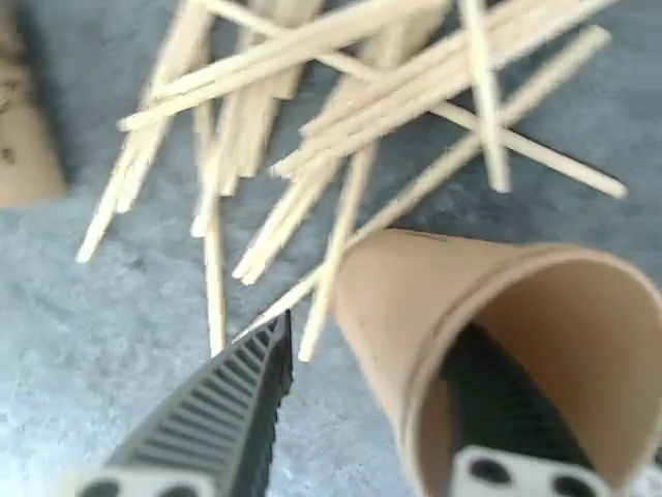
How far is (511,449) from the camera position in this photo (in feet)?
0.27

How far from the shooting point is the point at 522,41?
16.8 cm

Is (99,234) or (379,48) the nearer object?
(379,48)

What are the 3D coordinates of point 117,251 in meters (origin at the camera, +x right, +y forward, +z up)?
(-0.101, 0.222, -0.001)

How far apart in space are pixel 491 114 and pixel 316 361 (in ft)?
0.42

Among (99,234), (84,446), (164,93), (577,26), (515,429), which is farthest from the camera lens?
(84,446)

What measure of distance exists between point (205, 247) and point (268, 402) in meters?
0.12

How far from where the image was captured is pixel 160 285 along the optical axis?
0.730 feet

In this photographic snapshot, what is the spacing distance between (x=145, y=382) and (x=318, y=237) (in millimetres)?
116

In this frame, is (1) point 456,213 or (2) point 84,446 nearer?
(1) point 456,213

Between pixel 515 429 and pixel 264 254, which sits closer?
pixel 515 429

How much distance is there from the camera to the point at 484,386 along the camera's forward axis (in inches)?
3.85

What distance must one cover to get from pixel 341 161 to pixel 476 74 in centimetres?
6.1

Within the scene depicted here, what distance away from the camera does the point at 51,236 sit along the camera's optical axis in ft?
0.74

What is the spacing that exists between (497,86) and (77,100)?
0.594 ft

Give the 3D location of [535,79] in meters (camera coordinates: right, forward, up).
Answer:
(0.078, 0.178, 0.065)

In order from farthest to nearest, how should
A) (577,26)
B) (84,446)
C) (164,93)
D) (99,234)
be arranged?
(84,446)
(99,234)
(164,93)
(577,26)

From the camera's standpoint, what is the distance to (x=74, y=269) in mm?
228

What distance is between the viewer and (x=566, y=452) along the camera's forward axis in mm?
80

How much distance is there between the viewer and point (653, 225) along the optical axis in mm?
184

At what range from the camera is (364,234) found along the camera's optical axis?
200mm

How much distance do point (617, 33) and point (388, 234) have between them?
11.2 cm

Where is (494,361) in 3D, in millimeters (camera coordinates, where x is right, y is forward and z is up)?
(37, 106, -25)
